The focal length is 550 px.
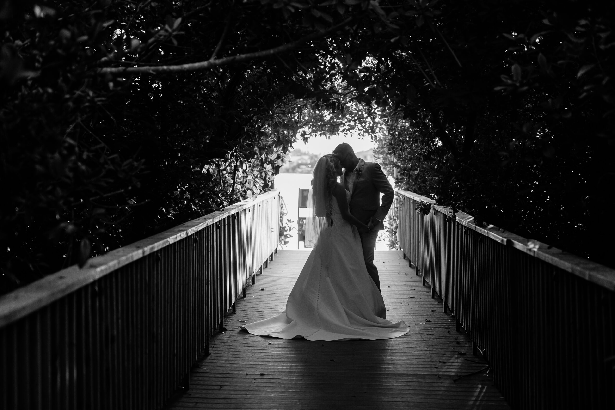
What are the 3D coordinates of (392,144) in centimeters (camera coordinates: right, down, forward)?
(169, -120, 1102)

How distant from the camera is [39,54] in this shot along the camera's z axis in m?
2.08

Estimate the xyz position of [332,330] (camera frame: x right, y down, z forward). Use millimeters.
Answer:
(264, 1306, 5762)

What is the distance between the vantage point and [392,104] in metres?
5.69

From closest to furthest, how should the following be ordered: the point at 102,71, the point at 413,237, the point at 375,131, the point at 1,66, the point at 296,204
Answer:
the point at 1,66 → the point at 102,71 → the point at 413,237 → the point at 375,131 → the point at 296,204

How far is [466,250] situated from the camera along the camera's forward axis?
17.1ft

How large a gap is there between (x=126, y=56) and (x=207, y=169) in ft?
9.24

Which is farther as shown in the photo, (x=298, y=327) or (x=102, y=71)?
(x=298, y=327)

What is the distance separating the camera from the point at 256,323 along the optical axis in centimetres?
605

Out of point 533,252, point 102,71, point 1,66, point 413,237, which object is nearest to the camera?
point 1,66

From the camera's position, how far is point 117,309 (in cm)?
265

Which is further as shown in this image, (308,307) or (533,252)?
(308,307)

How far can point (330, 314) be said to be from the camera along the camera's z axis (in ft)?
19.6

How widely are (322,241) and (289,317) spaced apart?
970 millimetres

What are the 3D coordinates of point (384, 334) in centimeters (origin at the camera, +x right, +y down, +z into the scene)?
(79, 133, 567)

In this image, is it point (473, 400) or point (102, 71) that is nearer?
point (102, 71)

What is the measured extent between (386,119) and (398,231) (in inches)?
132

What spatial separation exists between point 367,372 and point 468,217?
1.79m

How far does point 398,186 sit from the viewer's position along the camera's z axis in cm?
1273

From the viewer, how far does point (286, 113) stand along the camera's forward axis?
8.02 m

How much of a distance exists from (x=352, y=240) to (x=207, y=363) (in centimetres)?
239

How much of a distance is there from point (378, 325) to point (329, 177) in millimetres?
1779

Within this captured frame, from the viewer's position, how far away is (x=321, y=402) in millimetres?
3896
